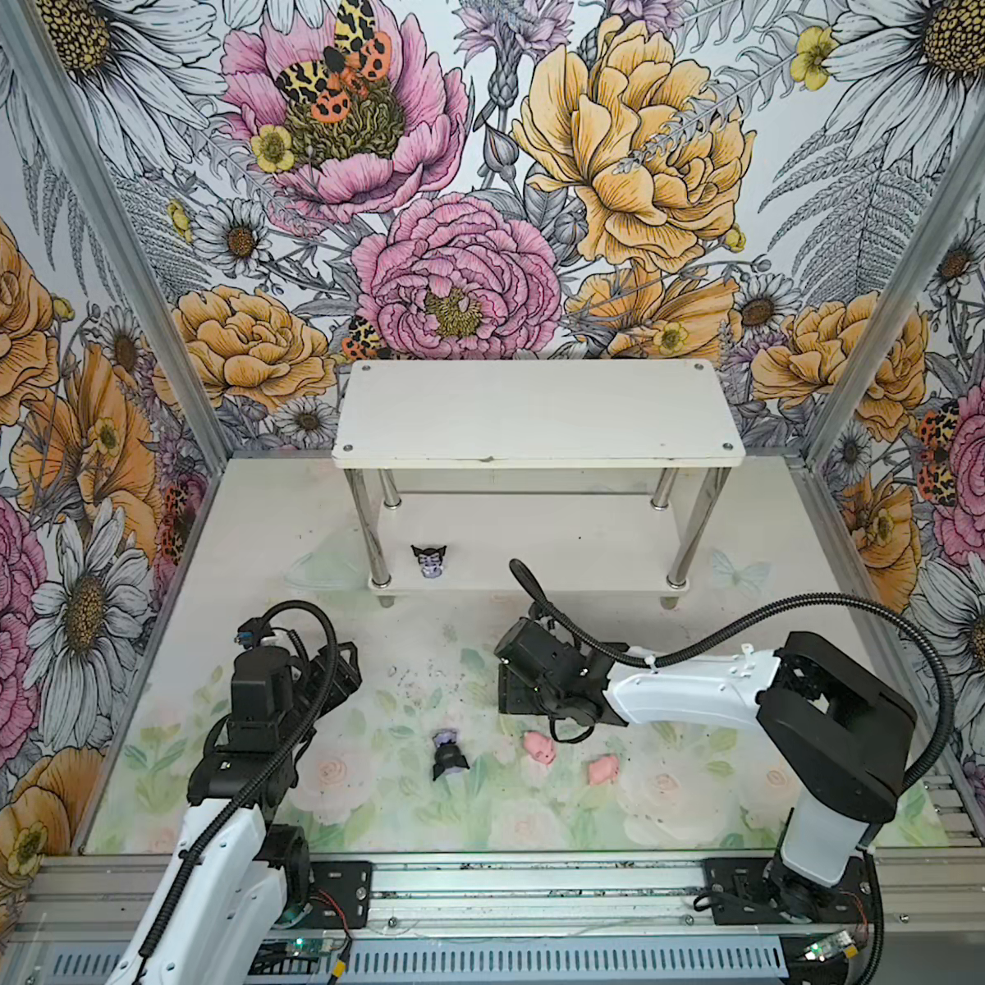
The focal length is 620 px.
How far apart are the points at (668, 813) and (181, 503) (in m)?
0.94
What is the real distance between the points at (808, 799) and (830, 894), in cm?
16.7
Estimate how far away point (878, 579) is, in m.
1.10
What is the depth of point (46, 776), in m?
0.78
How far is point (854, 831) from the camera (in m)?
0.55
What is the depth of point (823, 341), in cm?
109.0
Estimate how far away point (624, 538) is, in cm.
102.5
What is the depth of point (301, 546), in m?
1.09
